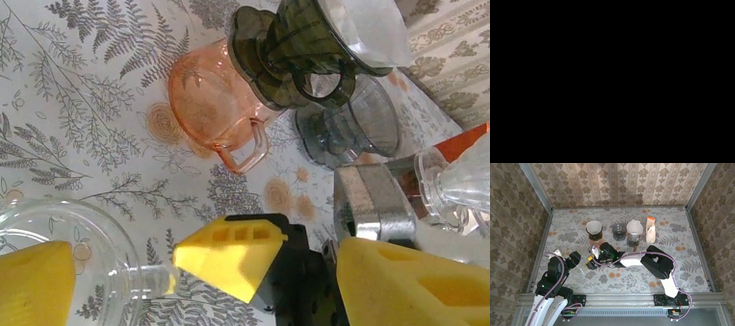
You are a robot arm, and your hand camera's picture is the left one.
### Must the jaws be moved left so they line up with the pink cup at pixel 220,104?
No

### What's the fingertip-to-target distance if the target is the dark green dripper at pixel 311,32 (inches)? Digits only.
7.2

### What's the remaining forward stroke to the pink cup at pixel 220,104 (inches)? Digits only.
11.2

